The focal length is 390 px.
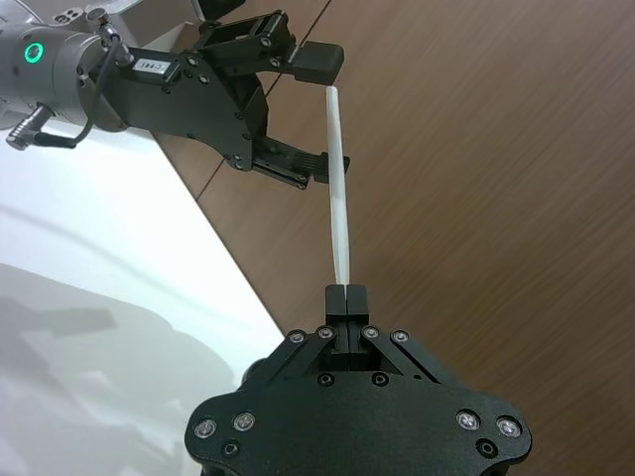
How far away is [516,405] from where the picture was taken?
42.3 cm

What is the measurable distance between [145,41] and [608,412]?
531 mm

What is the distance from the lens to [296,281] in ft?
2.05

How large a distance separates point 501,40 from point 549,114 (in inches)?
4.62

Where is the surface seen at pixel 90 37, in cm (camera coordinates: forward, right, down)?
(23.7, -14.1, -12.4)

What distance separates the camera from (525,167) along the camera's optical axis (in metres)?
0.45

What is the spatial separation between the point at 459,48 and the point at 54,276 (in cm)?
56.9

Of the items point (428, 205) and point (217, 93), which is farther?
point (428, 205)

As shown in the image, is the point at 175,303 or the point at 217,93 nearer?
the point at 217,93

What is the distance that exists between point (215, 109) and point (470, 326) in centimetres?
38.5

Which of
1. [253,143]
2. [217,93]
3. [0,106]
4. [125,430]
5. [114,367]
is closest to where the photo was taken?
[217,93]

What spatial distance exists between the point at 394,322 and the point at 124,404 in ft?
1.07

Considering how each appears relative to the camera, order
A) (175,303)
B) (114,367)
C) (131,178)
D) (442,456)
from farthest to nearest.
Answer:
1. (131,178)
2. (175,303)
3. (114,367)
4. (442,456)

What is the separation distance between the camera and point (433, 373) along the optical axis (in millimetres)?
133

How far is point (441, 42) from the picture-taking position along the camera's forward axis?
527 mm

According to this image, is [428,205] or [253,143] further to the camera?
[428,205]

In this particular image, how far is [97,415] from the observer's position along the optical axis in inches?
13.49

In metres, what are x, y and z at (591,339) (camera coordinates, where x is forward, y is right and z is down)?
(0.393, 0.277, 0.104)

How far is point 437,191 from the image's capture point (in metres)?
0.51

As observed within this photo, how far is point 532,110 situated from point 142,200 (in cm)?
59.8

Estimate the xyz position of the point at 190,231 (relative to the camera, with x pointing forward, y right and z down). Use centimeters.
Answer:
(68.0, -22.6, -1.1)

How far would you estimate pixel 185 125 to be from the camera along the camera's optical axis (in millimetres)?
242

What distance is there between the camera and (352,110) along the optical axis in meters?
0.60
